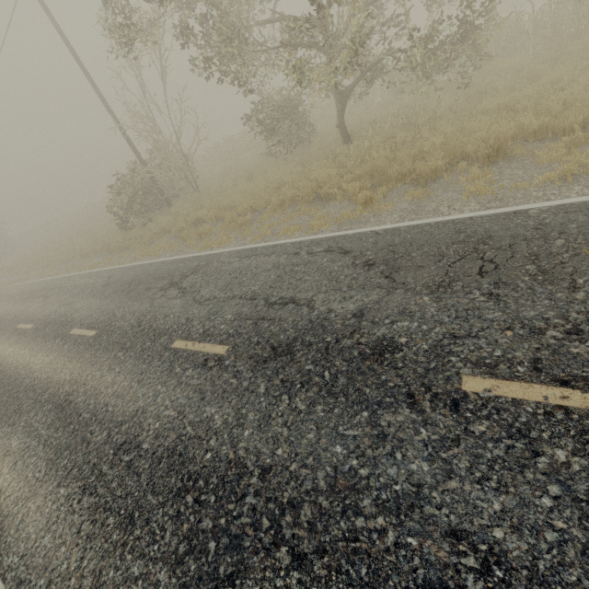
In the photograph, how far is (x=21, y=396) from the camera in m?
6.84

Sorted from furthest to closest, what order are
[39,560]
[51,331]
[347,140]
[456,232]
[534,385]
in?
[347,140] → [51,331] → [456,232] → [39,560] → [534,385]

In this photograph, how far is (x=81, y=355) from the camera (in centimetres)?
712

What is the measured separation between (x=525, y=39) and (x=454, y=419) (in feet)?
61.4

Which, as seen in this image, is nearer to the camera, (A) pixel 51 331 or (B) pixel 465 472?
(B) pixel 465 472

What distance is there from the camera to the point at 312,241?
7035 mm

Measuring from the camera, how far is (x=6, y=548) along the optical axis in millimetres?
3857

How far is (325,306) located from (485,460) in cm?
286

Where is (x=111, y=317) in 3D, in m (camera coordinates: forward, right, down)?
(8.17, -5.07, 0.65)

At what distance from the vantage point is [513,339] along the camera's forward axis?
3145mm

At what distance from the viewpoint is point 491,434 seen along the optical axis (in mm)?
2574

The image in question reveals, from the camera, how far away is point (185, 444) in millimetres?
3852

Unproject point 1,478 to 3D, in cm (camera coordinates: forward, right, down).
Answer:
(496, -494, 310)

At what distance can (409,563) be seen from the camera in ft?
7.19

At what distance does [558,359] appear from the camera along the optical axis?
2.82m

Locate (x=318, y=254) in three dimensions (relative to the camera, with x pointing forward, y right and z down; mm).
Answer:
(6355, 526, -864)

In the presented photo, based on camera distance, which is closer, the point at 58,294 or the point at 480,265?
the point at 480,265

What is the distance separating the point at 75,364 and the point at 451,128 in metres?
12.2

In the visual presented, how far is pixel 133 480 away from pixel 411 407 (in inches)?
141

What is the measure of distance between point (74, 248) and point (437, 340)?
86.5ft

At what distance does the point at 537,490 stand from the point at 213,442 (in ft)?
10.6

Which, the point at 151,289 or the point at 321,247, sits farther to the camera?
the point at 151,289

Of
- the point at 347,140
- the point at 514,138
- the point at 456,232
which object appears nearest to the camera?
the point at 456,232
